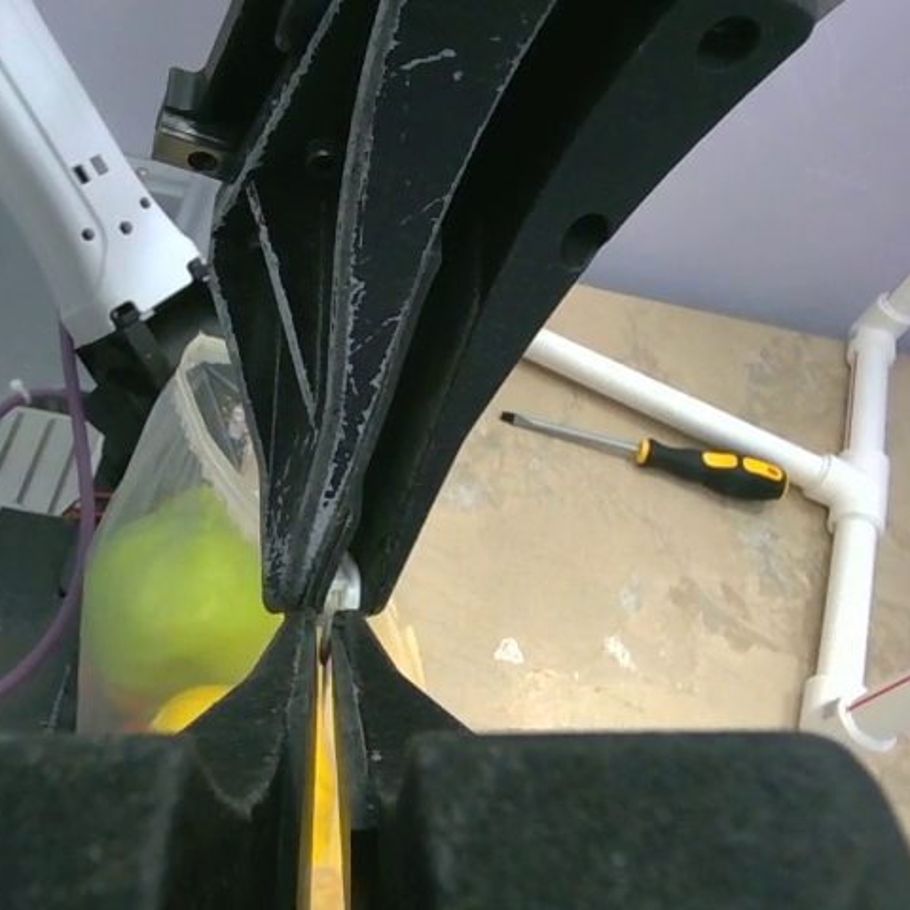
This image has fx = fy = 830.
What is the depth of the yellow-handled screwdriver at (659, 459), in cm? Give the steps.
Actual span ≈ 17.8 cm
Endpoints: (527, 430), (786, 487)
Span in pixels = sqrt((786 - 527)^2 + (487 - 430)^2) = 265 px
Depth = focal length * actual span / span in pixels = 830 * 17.8 / 265 = 55.8 cm
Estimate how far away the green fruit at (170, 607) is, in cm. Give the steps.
Actual span ≈ 6.4 cm
Endpoints: (144, 516), (193, 685)
Span in pixels = sqrt((193 - 144)^2 + (685 - 516)^2) = 176 px
Depth = focal length * actual span / span in pixels = 830 * 6.4 / 176 = 30.2 cm
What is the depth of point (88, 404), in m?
0.43
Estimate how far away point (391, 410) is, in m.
0.14
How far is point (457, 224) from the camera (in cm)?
13.3
